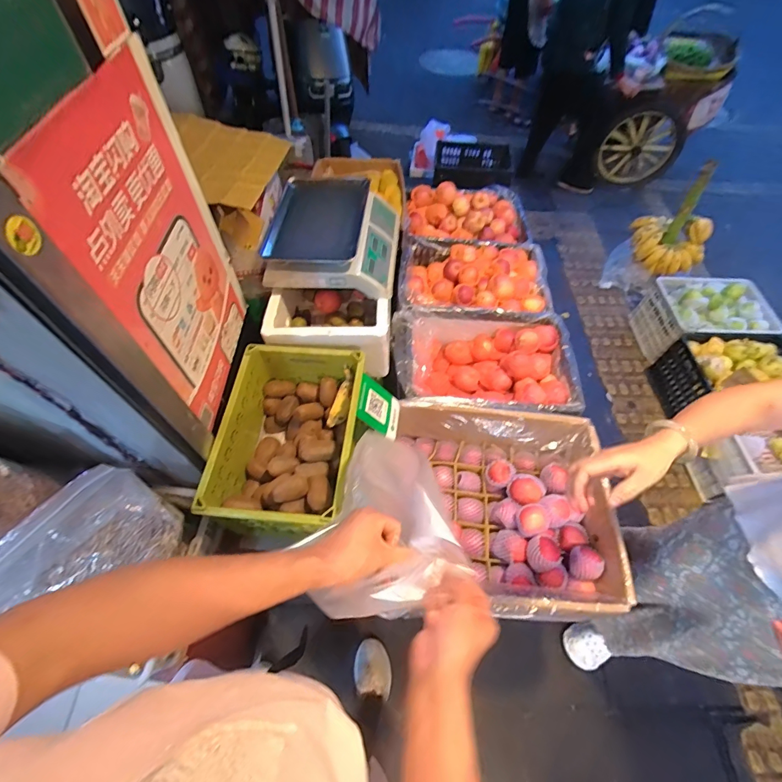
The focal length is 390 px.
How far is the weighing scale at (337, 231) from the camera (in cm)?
106.2
